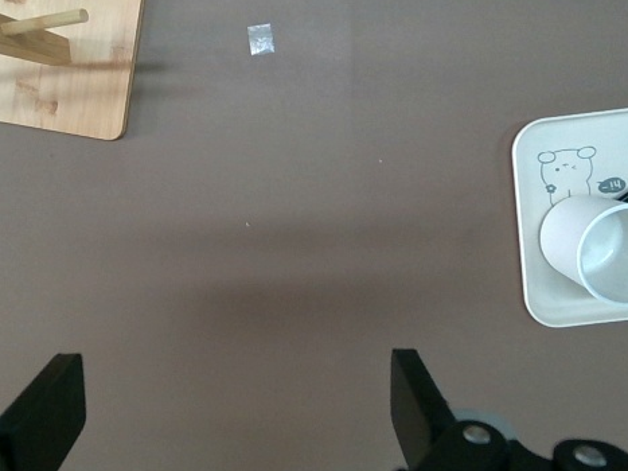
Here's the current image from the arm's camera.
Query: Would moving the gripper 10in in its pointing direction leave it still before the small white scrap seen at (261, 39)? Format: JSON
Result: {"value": true}
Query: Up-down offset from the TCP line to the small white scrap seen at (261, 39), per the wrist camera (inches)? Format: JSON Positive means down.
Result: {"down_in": -6.2}
